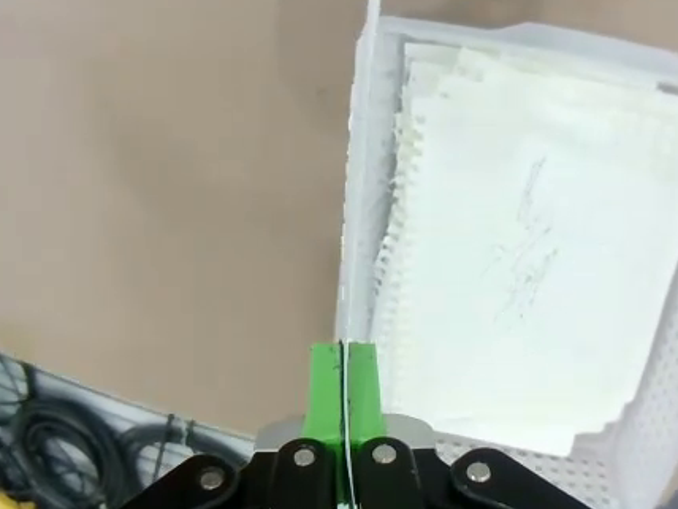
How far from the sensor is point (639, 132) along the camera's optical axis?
291 mm

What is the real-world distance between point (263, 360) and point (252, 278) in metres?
0.07

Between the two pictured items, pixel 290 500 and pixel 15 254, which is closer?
pixel 290 500

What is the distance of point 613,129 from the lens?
294 millimetres

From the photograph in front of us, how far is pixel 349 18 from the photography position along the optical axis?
311 millimetres

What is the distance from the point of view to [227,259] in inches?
15.29

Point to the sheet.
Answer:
(360, 141)

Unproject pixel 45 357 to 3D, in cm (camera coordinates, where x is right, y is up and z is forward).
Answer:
(-27.0, -9.3, 47.5)

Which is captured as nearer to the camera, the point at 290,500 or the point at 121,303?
the point at 290,500

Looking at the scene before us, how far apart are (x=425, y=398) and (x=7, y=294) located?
1.214ft

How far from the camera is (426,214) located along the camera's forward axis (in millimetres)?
322

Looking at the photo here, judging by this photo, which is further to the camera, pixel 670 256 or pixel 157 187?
pixel 157 187

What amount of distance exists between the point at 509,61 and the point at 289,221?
16.9cm

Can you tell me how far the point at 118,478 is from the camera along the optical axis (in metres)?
0.70

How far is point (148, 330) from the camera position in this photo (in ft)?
1.41

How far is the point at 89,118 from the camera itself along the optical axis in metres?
0.37

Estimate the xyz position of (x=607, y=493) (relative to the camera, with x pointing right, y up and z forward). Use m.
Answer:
(0.184, -0.169, 0.347)

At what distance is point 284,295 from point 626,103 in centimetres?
24.8
